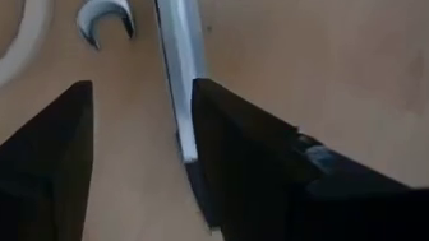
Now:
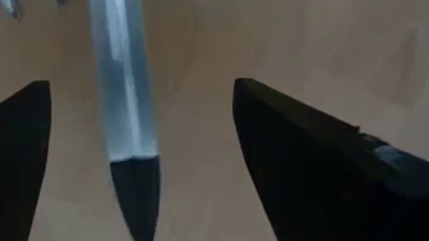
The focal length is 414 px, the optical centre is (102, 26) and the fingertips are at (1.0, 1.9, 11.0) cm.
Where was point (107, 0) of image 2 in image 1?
[177, 37]
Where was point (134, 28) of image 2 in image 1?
[198, 58]
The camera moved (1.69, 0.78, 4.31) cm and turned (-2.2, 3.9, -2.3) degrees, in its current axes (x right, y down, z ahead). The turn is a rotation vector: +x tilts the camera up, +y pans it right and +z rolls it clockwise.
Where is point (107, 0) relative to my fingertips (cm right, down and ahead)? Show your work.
In image 1: (177, 37)
Lens distortion: small
Corrected for the turn = (177, 37) rotated by (2.2, -3.9, 2.3) degrees = (148, 23)
Disparity in x = 148 - 107 = 41 px
Pixels from centre = 148 - 102 = 46 px
Depth = (focal length * move right - pixels from centre * move ahead) / disparity = (414 * 1.69 - 46 * 4.31) / 41 = (699.66 - 198.26) / 41 = 501.4 / 41 = 12.2 cm
Right of the camera = (x - centre x) * depth / focal length = (107 - 102) * 12.2 / 414 = 0.1 cm
Down from the camera = (y - centre y) * depth / focal length = (0 - 26) * 12.2 / 414 = -0.8 cm
Offset = (right, down, depth) - fingertips = (0.1, -0.8, 12.2) - (1.0, 1.9, 11.0) = (-0.9, -2.7, 1.2) cm
Between the fingers? no
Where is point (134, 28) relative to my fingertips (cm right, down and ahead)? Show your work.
In image 1: (198, 58)
Lens distortion: small
Corrected for the turn = (198, 58) rotated by (2.2, -3.9, 2.3) degrees = (168, 45)
Disparity in x = 168 - 134 = 34 px
Pixels from centre = 168 - 102 = 66 px
Depth = (focal length * move right - pixels from centre * move ahead) / disparity = (414 * 1.69 - 66 * 4.31) / 34 = (699.66 - 284.46) / 34 = 415.2 / 34 = 12.2 cm
Right of the camera = (x - centre x) * depth / focal length = (134 - 102) * 12.2 / 414 = 0.9 cm
Down from the camera = (y - centre y) * depth / focal length = (28 - 26) * 12.2 / 414 = 0.1 cm
Offset = (right, down, depth) - fingertips = (0.9, 0.1, 12.2) - (1.0, 1.9, 11.0) = (-0.1, -1.8, 1.2) cm
Between the fingers? no
